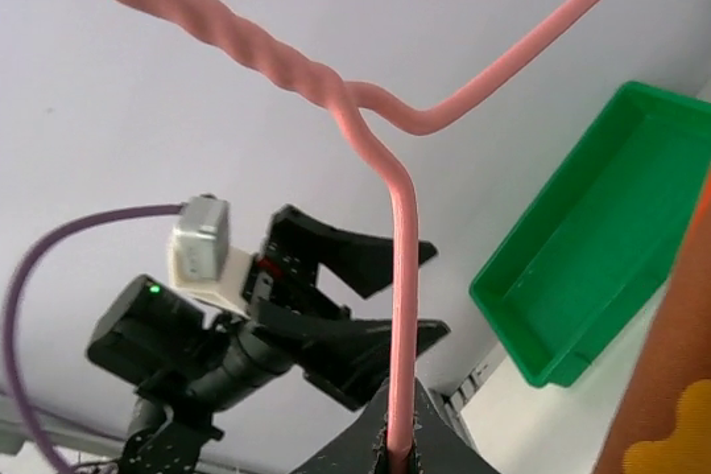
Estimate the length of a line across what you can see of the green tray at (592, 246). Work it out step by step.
True span ≈ 36.7 cm
Edge pixels: (511, 356), (702, 103)
Span in pixels = √((702 − 511)² + (356 − 103)²) = 317 px
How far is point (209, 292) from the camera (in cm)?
32.0
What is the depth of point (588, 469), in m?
0.588
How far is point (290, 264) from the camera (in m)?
0.375
